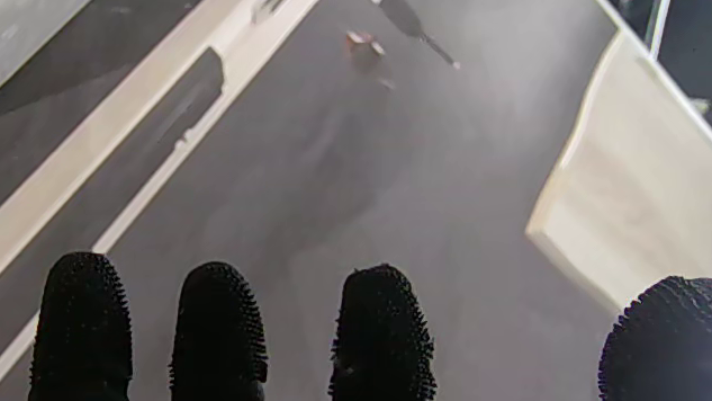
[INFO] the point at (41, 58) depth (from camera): 0.588 m
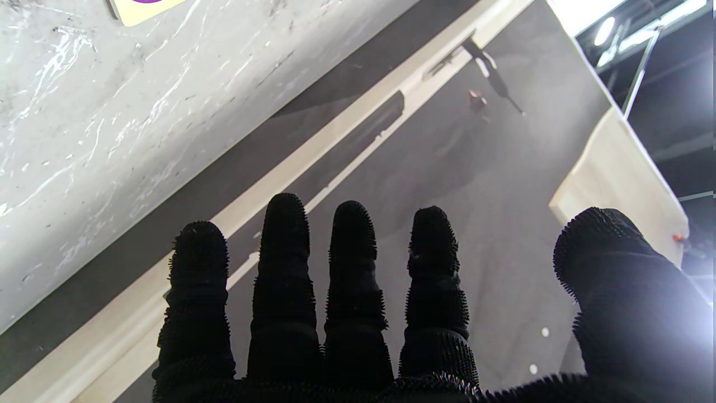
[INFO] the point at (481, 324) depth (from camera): 0.651 m
